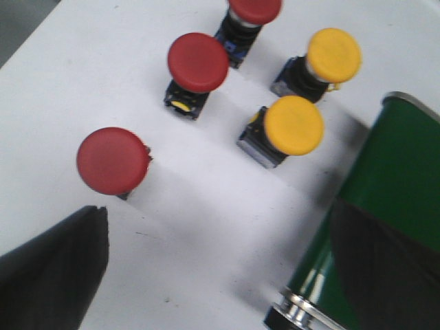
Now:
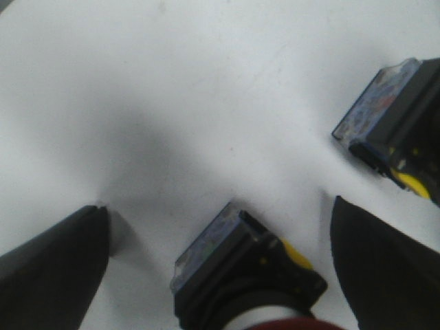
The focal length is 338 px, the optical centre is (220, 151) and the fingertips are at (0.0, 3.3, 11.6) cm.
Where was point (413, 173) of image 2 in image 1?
[176, 99]
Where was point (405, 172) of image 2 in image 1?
[173, 100]
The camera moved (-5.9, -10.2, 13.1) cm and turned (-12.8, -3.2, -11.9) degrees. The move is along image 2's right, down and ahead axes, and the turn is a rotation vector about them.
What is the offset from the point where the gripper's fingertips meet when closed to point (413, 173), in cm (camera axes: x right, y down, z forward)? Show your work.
Same point in image 1: (176, 99)
Lens distortion: small
Without the rotation = (176, 99) rotated by (12.8, 3.2, 11.9) degrees = (213, 12)
Parallax in x = 213 - 413 = -200 px
Pixels from centre = 213 - 220 = -7 px
Depth = (focal length * move right - pixels from centre * move ahead) / parallax = (338 * (-5.9) - (-7) * 13.1) / (-200) = (-1994.2 - (-91.7)) / (-200) = -1902.5 / (-200) = 9.5 cm
Right of the camera = (x - centre x) * depth / focal length = (413 - 220) * 9.5 / 338 = 5.4 cm
Down from the camera = (y - centre y) * depth / focal length = (173 - 151) * 9.5 / 338 = 0.6 cm
From the fingertips = (right, down, depth) - fingertips = (5.4, 0.6, 9.5) - (0.0, 3.3, 11.6) = (5.4, -2.7, -2.1) cm
Would closing now pinch that exact spot? no
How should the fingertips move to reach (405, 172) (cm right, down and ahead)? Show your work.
Same point in image 1: (173, 100)
Lens distortion: small
Without the rotation = (173, 100) rotated by (12.8, 3.2, 11.9) degrees = (210, 12)
Parallax in x = 210 - 405 = -195 px
Pixels from centre = 210 - 220 = -10 px
Depth = (focal length * move right - pixels from centre * move ahead) / parallax = (338 * (-5.9) - (-10) * 13.1) / (-195) = (-1994.2 - (-131)) / (-195) = -1863.2 / (-195) = 9.6 cm
Right of the camera = (x - centre x) * depth / focal length = (405 - 220) * 9.6 / 338 = 5.3 cm
Down from the camera = (y - centre y) * depth / focal length = (172 - 151) * 9.6 / 338 = 0.6 cm
From the fingertips = (right, down, depth) - fingertips = (5.3, 0.6, 9.6) - (0.0, 3.3, 11.6) = (5.3, -2.7, -2.0) cm
Would closing now pinch that exact spot? no
